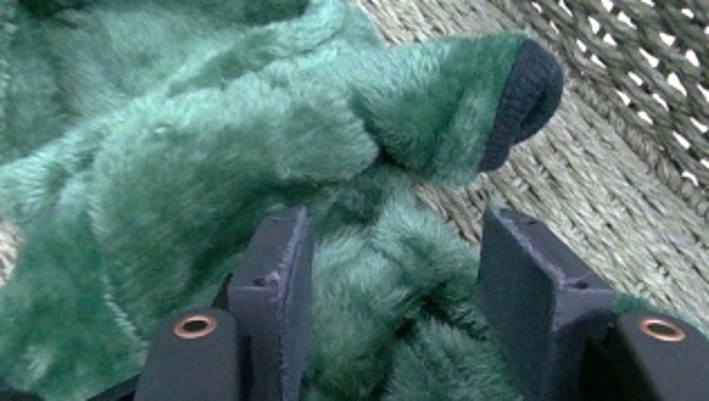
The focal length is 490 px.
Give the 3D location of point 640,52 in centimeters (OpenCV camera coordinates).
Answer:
(8.8, -4.5, 15.0)

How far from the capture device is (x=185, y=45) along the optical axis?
0.578 ft

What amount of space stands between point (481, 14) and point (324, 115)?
0.339 ft

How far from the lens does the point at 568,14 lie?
16.7 centimetres

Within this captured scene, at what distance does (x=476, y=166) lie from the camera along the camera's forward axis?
125 mm

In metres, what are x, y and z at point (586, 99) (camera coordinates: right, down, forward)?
(0.085, -0.037, 0.178)

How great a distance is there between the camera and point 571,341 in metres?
0.072

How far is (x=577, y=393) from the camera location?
0.073 metres

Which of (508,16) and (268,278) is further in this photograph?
(508,16)

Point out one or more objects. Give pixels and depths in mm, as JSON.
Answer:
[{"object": "dark-edged cuff", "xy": [517, 92], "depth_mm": 104}, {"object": "green fleece garment", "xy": [194, 135], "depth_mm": 116}]

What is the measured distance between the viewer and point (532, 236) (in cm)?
8.7

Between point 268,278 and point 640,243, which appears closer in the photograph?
point 268,278

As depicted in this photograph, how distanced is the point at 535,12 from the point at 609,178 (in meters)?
0.066

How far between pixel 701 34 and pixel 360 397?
130 millimetres

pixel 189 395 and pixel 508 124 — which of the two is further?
pixel 508 124

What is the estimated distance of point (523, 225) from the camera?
9.2 cm

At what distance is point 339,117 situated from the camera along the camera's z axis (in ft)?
0.397

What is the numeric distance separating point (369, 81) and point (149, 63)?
93 millimetres
